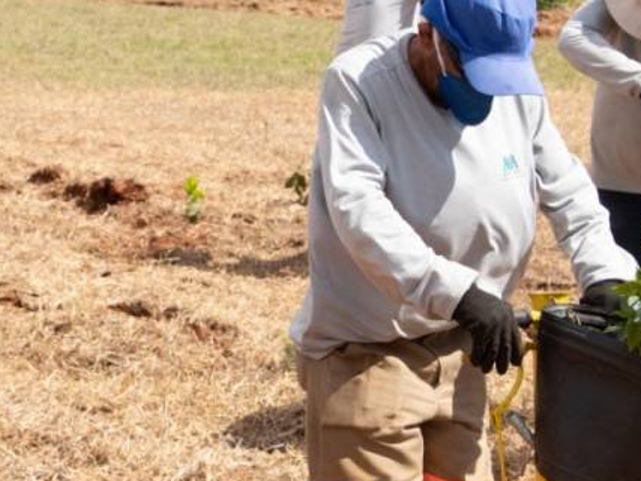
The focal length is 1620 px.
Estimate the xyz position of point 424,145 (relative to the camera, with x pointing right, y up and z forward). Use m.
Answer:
(0.22, 0.20, 3.50)

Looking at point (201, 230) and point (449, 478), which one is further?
point (201, 230)

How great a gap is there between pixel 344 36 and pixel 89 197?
4414mm

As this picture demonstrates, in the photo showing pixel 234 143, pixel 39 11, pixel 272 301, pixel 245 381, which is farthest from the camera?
pixel 39 11

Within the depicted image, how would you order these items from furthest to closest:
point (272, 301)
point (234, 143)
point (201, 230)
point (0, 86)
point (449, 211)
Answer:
1. point (0, 86)
2. point (234, 143)
3. point (201, 230)
4. point (272, 301)
5. point (449, 211)

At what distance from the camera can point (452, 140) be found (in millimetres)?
3533

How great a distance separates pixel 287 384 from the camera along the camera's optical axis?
6.88 metres

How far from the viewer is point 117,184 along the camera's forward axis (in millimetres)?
10789

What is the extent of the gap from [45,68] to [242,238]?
1152 cm

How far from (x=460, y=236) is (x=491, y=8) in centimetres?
50

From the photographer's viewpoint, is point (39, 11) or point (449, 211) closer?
point (449, 211)

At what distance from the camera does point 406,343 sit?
11.8ft

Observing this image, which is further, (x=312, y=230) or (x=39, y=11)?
(x=39, y=11)

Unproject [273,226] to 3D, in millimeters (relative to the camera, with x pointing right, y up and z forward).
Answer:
(-305, 93, 10643)

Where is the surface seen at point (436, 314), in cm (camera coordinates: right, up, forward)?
(24, -15, 336)

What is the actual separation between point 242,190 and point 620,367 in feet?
29.0

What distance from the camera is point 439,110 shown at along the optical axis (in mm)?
3527

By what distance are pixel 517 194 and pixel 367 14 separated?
291 centimetres

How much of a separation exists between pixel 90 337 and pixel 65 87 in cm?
1212

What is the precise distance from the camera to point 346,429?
11.7 feet

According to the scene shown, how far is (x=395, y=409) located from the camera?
354cm

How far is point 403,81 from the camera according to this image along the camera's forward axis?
3.52 metres

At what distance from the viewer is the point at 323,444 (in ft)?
11.9
